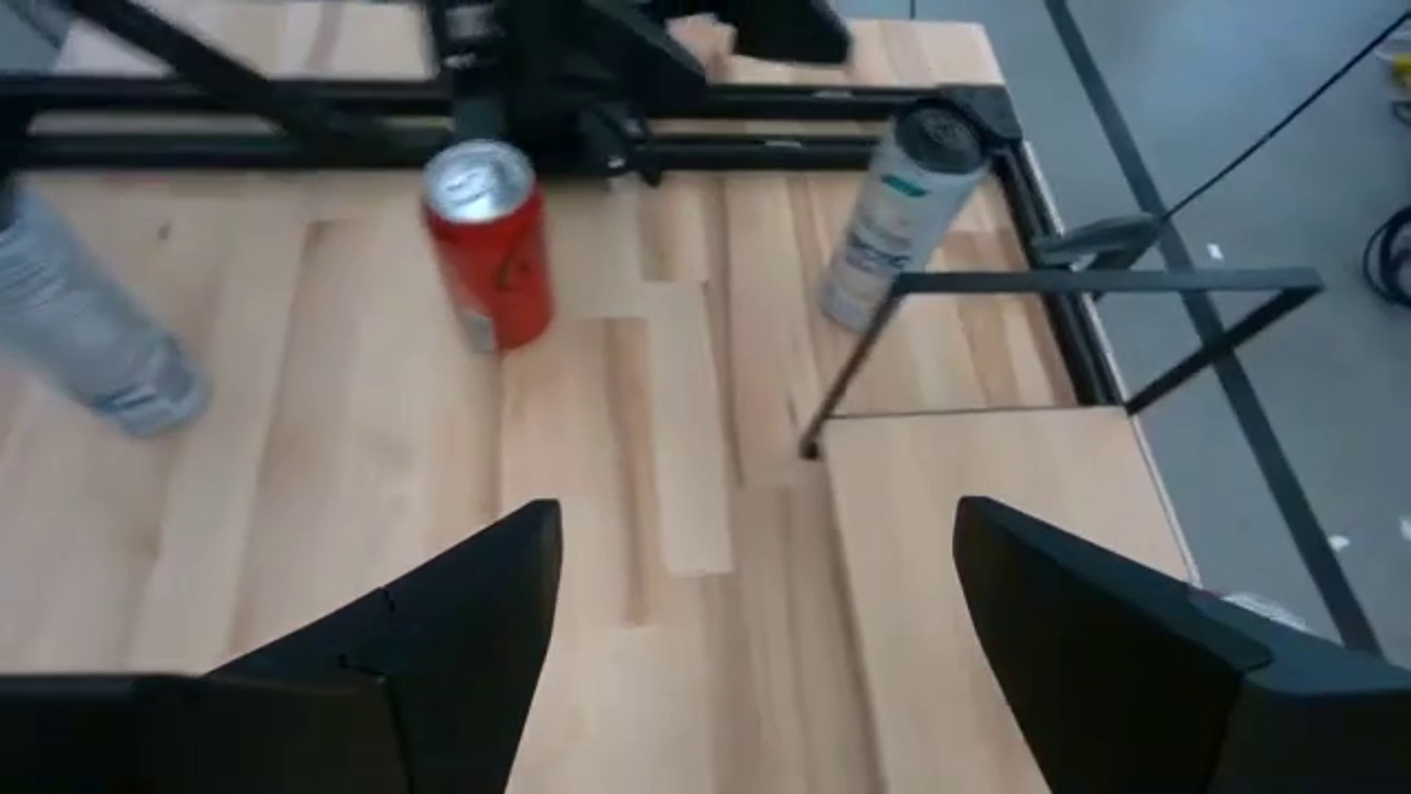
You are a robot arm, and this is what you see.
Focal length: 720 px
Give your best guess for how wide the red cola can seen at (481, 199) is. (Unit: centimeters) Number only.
5.7
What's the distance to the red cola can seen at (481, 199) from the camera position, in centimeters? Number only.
36.3
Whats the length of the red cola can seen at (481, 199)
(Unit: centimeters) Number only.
12.6
